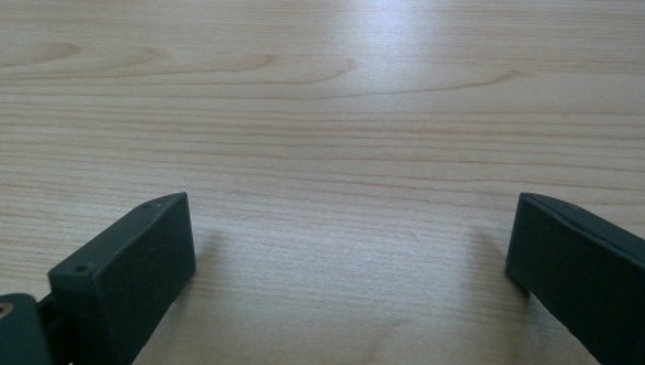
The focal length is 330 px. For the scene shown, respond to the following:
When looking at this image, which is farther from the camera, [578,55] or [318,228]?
[578,55]

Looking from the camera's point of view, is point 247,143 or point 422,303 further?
point 247,143

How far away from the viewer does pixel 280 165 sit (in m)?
0.11

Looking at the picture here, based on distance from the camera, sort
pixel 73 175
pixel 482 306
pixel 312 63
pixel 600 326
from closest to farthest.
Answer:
pixel 600 326 < pixel 482 306 < pixel 73 175 < pixel 312 63

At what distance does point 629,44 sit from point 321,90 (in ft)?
0.43

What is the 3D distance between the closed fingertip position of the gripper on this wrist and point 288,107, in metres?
0.04

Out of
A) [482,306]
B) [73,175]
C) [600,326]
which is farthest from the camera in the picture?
[73,175]

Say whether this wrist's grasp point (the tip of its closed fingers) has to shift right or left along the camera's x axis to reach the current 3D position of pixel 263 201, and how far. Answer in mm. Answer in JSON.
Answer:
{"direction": "left", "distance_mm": 27}

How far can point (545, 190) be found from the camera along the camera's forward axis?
107mm

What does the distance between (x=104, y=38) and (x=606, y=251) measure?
0.18 m

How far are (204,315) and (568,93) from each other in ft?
0.49

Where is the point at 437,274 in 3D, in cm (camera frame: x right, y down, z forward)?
(3.3, 2.7, 9.5)

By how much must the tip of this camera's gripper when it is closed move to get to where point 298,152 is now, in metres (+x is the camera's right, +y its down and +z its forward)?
(-0.017, -0.017, 0.002)

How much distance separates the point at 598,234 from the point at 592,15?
138 millimetres

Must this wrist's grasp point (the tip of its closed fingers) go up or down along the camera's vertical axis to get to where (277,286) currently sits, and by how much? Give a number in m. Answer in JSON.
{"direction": "down", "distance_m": 0.023}

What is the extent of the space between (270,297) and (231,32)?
11.2 cm

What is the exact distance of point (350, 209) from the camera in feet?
0.34

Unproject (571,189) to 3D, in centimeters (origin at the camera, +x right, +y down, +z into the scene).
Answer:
(8.2, 0.2, 10.7)

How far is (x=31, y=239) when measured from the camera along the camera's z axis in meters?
0.10

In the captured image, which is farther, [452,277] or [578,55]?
[578,55]

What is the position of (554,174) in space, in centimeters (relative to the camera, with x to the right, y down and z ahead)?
(7.8, -0.3, 11.0)

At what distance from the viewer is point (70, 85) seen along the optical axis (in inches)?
5.12

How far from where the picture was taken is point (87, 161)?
0.373 ft

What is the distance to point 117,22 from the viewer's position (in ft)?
0.48

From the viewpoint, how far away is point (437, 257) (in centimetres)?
9.7

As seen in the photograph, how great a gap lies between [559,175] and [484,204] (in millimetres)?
29

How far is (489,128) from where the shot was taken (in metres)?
0.12
